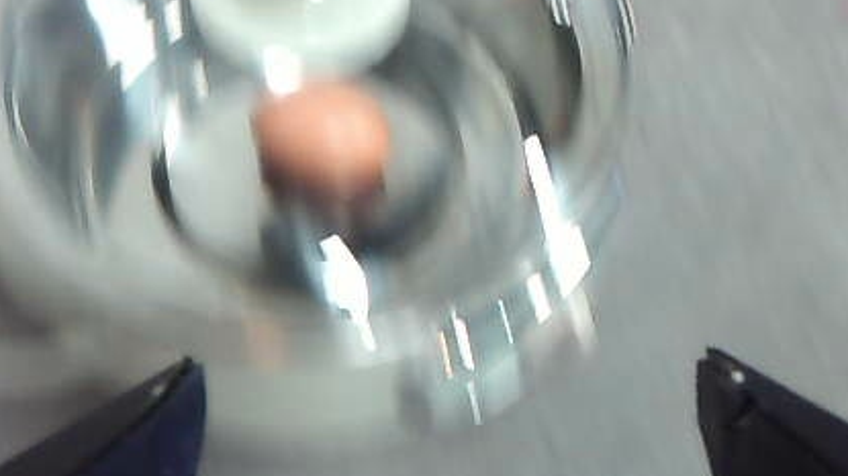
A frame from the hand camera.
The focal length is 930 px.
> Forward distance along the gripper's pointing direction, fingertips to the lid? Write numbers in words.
seventeen centimetres
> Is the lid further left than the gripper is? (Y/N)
Y
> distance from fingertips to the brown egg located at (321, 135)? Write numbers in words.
twenty-seven centimetres
